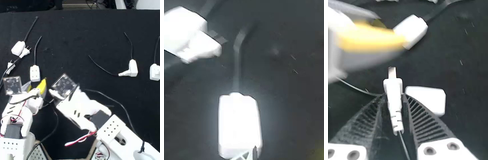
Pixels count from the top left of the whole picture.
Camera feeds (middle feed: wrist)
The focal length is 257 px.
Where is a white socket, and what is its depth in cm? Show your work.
Position in the image: (238, 124)
Edge pixels: (217, 126), (260, 124)
Span in the image = sqrt((260 - 217)^2 + (126 - 124)^2) = 43 px
Real span ≈ 3.3 cm
Distance from the camera = focal length * real span / span in the image = 257 * 3.3 / 43 = 19.7 cm
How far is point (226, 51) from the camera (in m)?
0.262
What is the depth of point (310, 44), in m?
0.302
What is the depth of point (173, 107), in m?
0.211
